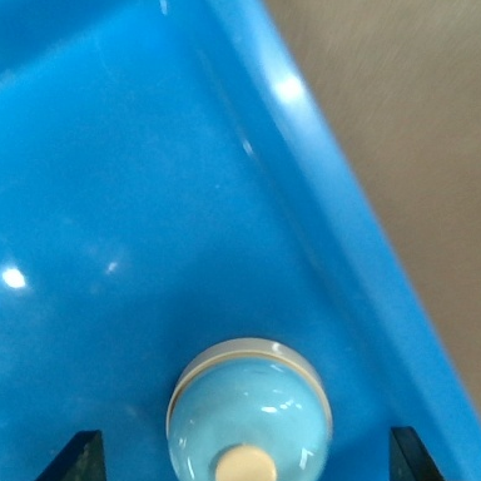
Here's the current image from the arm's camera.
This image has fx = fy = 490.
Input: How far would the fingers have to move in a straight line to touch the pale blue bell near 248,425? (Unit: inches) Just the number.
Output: 0.3
